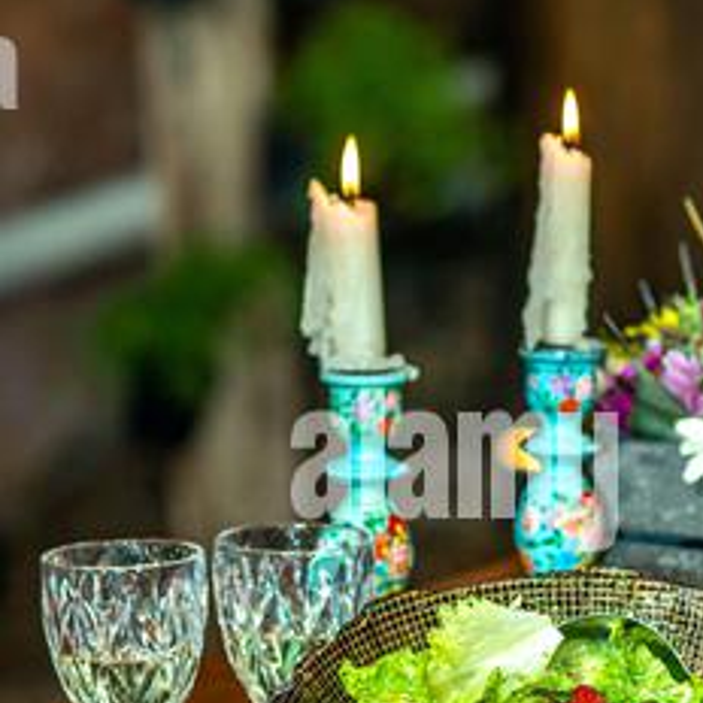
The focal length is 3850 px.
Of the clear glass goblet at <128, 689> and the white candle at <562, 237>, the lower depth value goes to the clear glass goblet.
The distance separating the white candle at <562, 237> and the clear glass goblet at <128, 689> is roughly 0.44 m.
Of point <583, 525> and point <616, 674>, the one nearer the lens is point <616, 674>.
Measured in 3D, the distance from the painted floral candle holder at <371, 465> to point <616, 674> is 0.36 m.
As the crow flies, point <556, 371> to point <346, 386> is 0.12 m.
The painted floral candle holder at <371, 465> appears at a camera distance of 2.12 m.
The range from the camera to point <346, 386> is 2.12 m.
